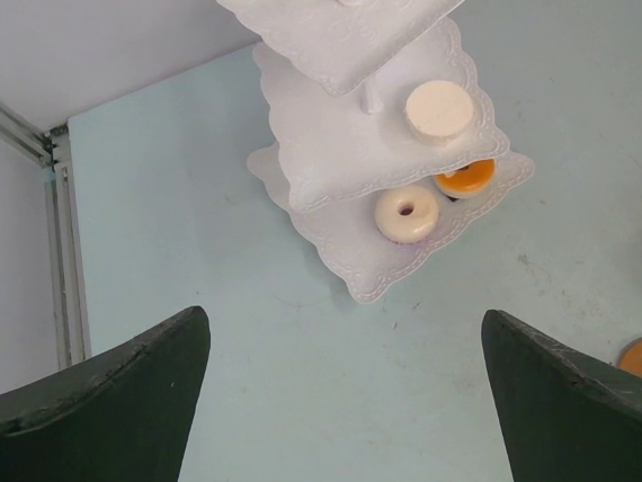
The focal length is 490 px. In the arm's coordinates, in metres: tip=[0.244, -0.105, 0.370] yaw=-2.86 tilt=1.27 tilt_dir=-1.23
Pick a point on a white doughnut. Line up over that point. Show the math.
White doughnut: pixel (406, 211)
Spot straight below the gripper: (412, 413)
Error right in the image ≈ 0.005 m
Error up in the image ≈ 0.209 m
Image right, in the arm's axes = (cos(yaw), sin(yaw)) = (cos(-2.86), sin(-2.86)) = (-0.961, -0.278)
Image up, in the arm's axes = (-sin(yaw), cos(yaw)) = (0.278, -0.961)
Move = error right × image right + error up × image up = 0.005 × (-0.961, -0.278) + 0.209 × (0.278, -0.961) = (0.053, -0.202) m
Goal = tip + move = (0.244, -0.105) + (0.053, -0.202) = (0.297, -0.307) m
Distance to move = √(0.053² + (-0.202)²) = 0.209 m
Lined up to begin with (within 0.02 m)? 0.209 ≥ 0.02, so no
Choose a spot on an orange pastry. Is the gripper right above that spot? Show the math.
Orange pastry: pixel (462, 183)
Spot straight below the gripper: (412, 413)
Error right in the image ≈ 0.068 m
Error up in the image ≈ 0.230 m
Image right, in the arm's axes = (cos(yaw), sin(yaw)) = (cos(-2.86), sin(-2.86)) = (-0.961, -0.278)
Image up, in the arm's axes = (-sin(yaw), cos(yaw)) = (0.278, -0.961)
Move = error right × image right + error up × image up = 0.068 × (-0.961, -0.278) + 0.230 × (0.278, -0.961) = (-0.001, -0.240) m
Goal = tip + move = (0.244, -0.105) + (-0.001, -0.240) = (0.243, -0.345) m
Distance to move = √((-0.001)² + (-0.240)²) = 0.240 m
Lined up (within 0.02 m)? 0.240 ≥ 0.02, so no
